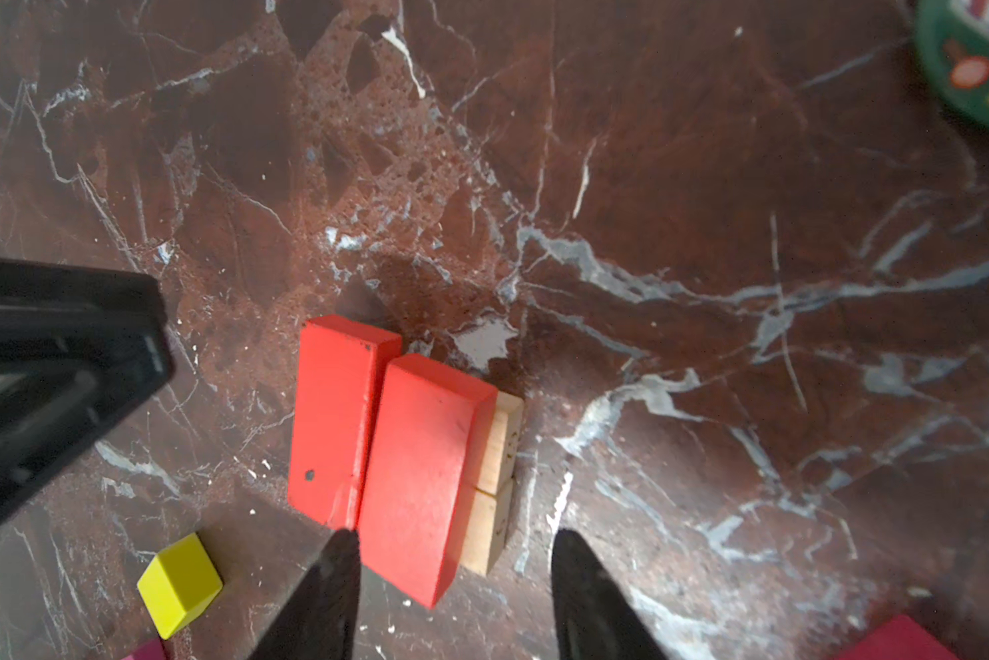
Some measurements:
Is this statement false or true: the yellow cube at column 178, row 583 is not to the left of the tan bars at column 494, row 465? -> False
Suppose you list the objects from nearest to farthest relative to the camera. Is the tan bars at column 494, row 465 listed later than the yellow cube at column 178, row 583? -> No
Tap the tan bars at column 494, row 465 on its side nearest the yellow cube at column 178, row 583. Does it scoot left or right as the camera sees it? -> Right
For an observer way out past the tan bars at column 494, row 465 and the yellow cube at column 178, row 583, facing the camera, which would be the foreground object, the yellow cube at column 178, row 583 or the tan bars at column 494, row 465? -> The yellow cube
